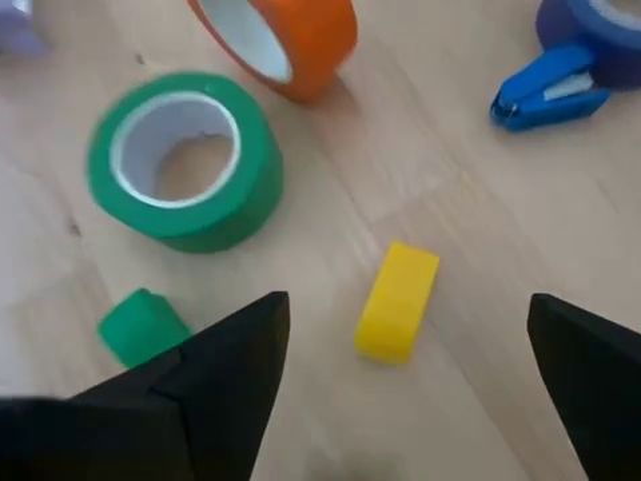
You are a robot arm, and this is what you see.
Wedging a spacer between the small yellow block-shaped stapler @ (397, 302) and the pale core, should it be placed just right or left of the pale core in the image?
=> Right.
Would shifting the gripper slightly leftward, as seen by the camera, bring it nearer to the pale core?
=> Yes.
Viewed in portrait after an anticlockwise quarter-turn, does the blue tape roll @ (636, 34) lie toward the top or bottom?
=> Top.
From the camera's viewpoint, would 'go left of the small yellow block-shaped stapler @ (397, 302)' be a good hint for finding the orange tape roll @ (282, 38)?
=> Yes.
Measuring sideways from the blue tape roll @ (636, 34), which edge of the frame, right or left, could a ruler reach only in the longest distance?
=> Left.
Should someone push the small blue stapler @ (541, 91) leftward, as the camera sees it, to bring it within the gripper's reach?
=> Yes.
